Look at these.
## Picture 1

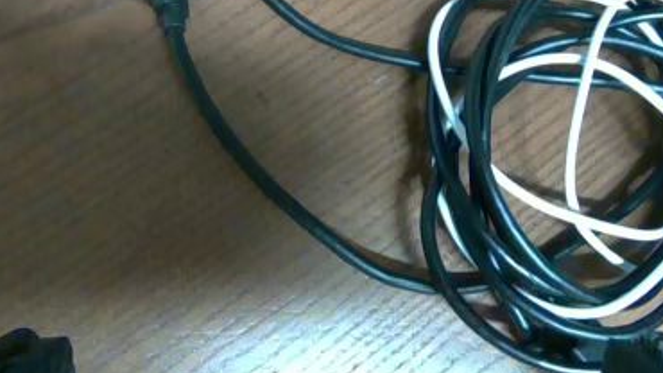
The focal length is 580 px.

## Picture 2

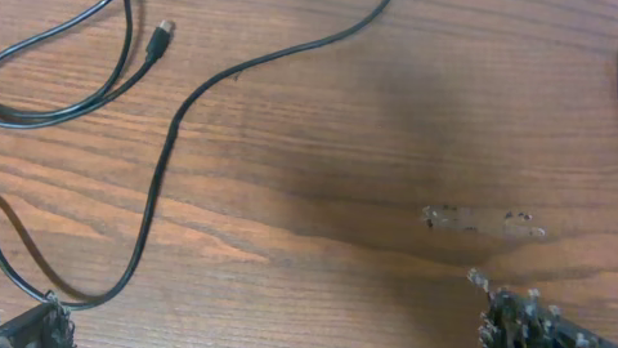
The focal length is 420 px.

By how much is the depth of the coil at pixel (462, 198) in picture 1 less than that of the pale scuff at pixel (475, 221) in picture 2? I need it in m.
0.108 m
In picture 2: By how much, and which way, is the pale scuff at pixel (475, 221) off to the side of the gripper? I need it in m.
right by 0.139 m
